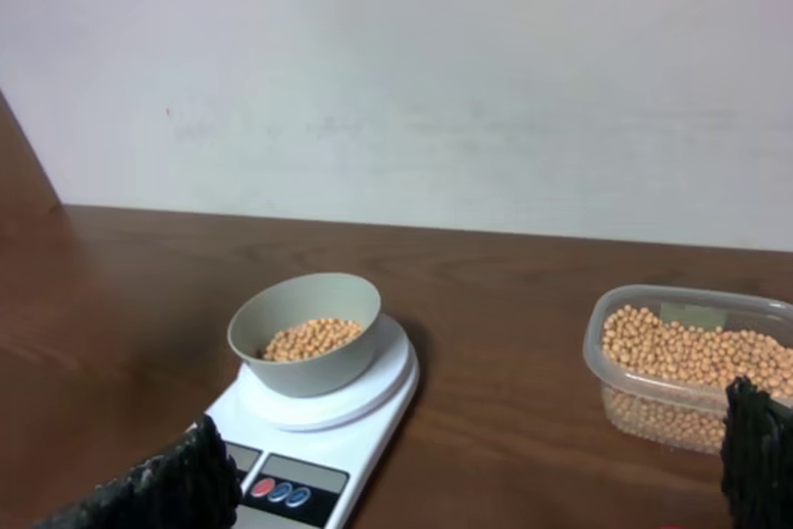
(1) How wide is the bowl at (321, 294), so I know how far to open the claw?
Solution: approx. 11.5 cm
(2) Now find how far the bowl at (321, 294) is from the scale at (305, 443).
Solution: approx. 13.5 cm
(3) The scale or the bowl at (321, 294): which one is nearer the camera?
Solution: the scale
